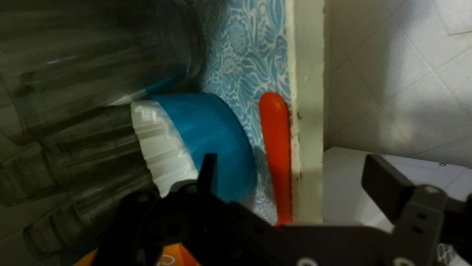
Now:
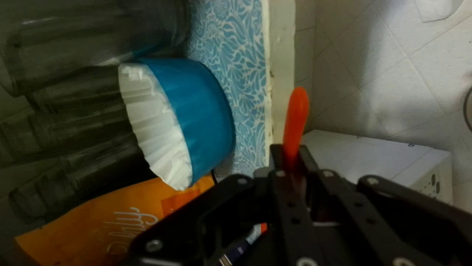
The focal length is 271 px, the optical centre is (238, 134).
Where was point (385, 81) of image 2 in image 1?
[409, 96]
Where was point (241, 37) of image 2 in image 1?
[263, 74]
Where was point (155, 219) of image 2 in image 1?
[171, 259]
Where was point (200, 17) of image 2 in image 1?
[216, 51]
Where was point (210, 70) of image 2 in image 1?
[228, 105]
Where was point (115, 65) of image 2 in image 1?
[128, 104]
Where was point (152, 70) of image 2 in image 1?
[166, 110]
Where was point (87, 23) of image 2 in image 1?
[98, 63]
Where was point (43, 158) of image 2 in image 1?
[57, 192]
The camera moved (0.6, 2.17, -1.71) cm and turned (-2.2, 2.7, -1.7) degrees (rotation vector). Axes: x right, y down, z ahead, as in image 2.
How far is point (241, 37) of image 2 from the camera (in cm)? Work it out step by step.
In image 1: (263, 74)
Lens distortion: small
Without the rotation = (263, 74) rotated by (2.2, -2.7, 1.7) degrees = (252, 64)
Disparity in y = 64 − 37 = 27 px
Pixels from centre = 64 − 134 = -70 px
Depth = (focal length × move down − pixels from centre × move ahead) / disparity = (271 × 2.17 − (-70) × (-1.71)) / 27 = (588.07 − 119.7) / 27 = 468.37 / 27 = 17.3 cm
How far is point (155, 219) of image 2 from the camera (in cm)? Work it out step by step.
In image 1: (171, 259)
Lens distortion: small
Without the rotation = (171, 259) rotated by (2.2, -2.7, 1.7) degrees = (155, 246)
Disparity in y = 246 − 219 = 27 px
Pixels from centre = 246 − 134 = 112 px
Depth = (focal length × move down − pixels from centre × move ahead) / disparity = (271 × 2.17 − 112 × (-1.71)) / 27 = (588.07 − (-191.52)) / 27 = 779.59 / 27 = 28.9 cm
